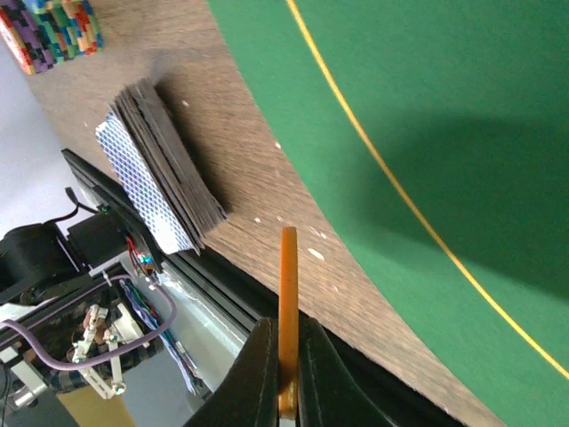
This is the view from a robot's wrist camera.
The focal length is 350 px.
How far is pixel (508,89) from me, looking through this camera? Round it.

It's about 7 centimeters away.

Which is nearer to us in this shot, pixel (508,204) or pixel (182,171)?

Pixel (508,204), I think.

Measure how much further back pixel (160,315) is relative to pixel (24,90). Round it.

About 18 centimeters further away.

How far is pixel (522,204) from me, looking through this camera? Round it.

It's about 7 centimeters away.

